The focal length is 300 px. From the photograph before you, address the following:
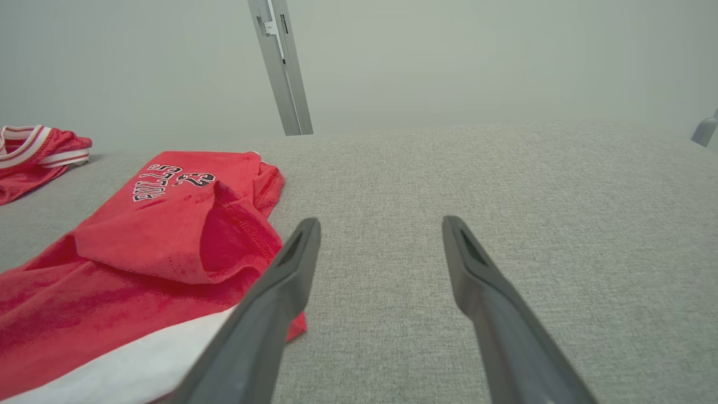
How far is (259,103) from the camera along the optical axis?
73.8 centimetres

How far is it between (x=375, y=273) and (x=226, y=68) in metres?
0.670

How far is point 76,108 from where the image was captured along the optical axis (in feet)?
2.574

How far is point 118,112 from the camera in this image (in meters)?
0.782

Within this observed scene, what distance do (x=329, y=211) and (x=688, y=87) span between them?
0.862 metres

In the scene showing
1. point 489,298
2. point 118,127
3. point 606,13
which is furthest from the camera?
point 118,127

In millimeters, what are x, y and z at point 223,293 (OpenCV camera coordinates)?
(-89, 61, 204)

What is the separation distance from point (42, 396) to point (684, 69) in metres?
1.039

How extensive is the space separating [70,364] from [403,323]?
189 millimetres

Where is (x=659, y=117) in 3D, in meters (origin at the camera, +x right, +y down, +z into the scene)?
(0.691, -0.195, 0.657)

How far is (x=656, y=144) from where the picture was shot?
13.14 inches

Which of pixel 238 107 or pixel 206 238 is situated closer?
pixel 206 238

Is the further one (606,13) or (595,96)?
(595,96)

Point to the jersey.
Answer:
(18, 153)

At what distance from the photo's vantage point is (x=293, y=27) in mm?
633

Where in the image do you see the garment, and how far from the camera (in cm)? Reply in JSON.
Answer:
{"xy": [160, 240], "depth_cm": 18.9}

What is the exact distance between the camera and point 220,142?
46.2cm

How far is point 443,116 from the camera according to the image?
0.711 m

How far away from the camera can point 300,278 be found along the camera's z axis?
8.5 cm
